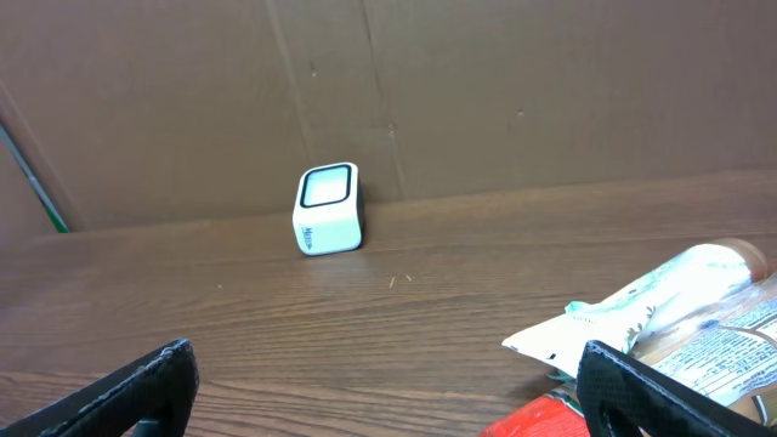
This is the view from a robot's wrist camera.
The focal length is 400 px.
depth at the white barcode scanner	20.4 inches
